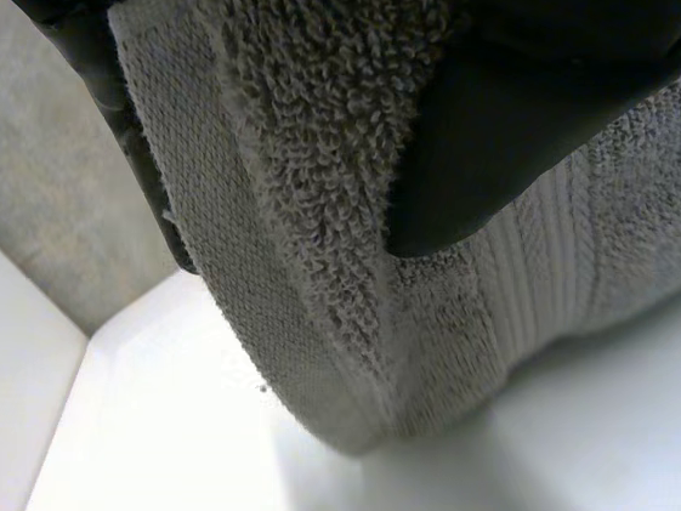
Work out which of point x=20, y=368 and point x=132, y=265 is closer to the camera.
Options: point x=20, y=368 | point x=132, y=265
point x=20, y=368
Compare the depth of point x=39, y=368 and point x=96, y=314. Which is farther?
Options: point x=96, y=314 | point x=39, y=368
point x=96, y=314
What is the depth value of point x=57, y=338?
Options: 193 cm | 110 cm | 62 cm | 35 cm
62 cm
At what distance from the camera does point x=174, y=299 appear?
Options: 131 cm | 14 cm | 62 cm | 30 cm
62 cm
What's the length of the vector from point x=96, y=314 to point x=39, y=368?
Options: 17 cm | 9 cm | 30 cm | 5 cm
17 cm
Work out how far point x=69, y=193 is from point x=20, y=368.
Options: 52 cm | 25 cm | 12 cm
25 cm
